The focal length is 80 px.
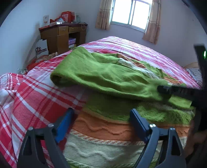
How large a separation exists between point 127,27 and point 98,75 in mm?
2147

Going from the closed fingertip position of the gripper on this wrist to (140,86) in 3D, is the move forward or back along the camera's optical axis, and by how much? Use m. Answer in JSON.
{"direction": "forward", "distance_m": 0.027}

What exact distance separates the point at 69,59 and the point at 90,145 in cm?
15.7

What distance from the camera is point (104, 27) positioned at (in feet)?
5.172

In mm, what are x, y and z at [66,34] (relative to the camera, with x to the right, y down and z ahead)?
(-664, -1026, 1172)

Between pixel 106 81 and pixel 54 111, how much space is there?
3.91 inches

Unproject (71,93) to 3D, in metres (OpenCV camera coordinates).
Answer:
(-0.052, 0.011, 0.135)

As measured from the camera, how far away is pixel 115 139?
85mm

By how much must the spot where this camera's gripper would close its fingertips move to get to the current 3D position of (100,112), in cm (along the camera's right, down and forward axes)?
(0.0, 0.1, -2.1)

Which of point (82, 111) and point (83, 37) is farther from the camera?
point (83, 37)

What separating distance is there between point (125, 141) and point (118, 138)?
0.012m

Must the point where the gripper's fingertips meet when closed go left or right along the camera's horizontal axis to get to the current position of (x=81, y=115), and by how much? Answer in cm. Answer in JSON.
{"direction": "left", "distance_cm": 2.7}

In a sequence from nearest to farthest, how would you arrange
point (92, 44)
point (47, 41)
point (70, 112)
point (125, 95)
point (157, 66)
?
point (70, 112), point (125, 95), point (157, 66), point (92, 44), point (47, 41)

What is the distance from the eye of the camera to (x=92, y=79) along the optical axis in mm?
133

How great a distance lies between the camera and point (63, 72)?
4.62 inches

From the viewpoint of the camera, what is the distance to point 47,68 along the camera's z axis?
0.187 metres

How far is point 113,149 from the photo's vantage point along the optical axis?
0.250 feet

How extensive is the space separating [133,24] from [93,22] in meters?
1.052

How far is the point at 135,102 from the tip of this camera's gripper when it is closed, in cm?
6.5

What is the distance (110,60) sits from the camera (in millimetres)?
226

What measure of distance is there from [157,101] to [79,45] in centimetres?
211.9

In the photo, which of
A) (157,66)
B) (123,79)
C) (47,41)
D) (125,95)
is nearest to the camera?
(125,95)

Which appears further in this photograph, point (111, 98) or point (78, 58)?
point (78, 58)

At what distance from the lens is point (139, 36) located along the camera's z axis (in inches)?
61.17

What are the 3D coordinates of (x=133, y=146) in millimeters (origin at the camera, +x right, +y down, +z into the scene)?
(45, 80, 80)

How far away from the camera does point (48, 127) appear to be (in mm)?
63
